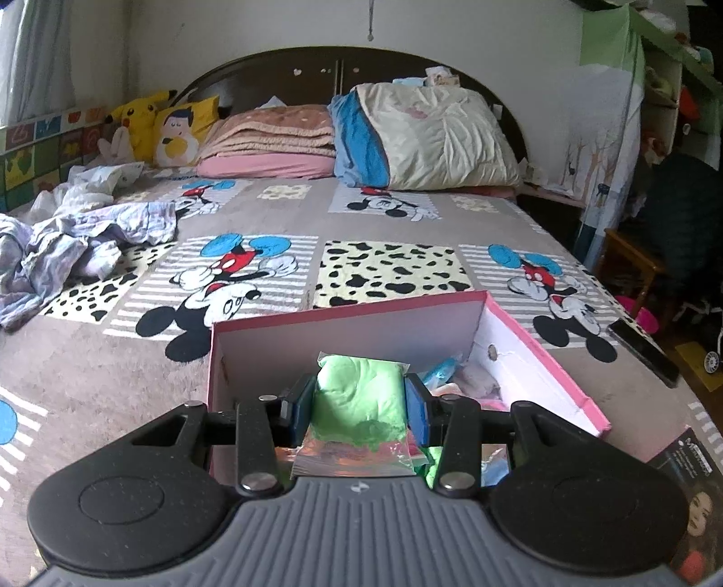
Need to know how much deeper the surface at (x=238, y=109) is than the green clay bag seen at (x=359, y=397).
Answer:
47.1 inches
From where this photo was taken, how far away is the surface at (x=146, y=236)?
Answer:
24.7 inches
What's the z-distance of the pink box seen at (x=542, y=362) from the camera?
Answer:
10.2 inches
Distance from camera: which is greater, the surface at (x=474, y=328) or the surface at (x=331, y=192)?
Answer:
the surface at (x=331, y=192)
So how far away from us is the surface at (x=213, y=173) in this picture?
Answer:
42.4 inches
How far off is the surface at (x=161, y=59) from whoever took this picture?
Answer:
47.8 inches
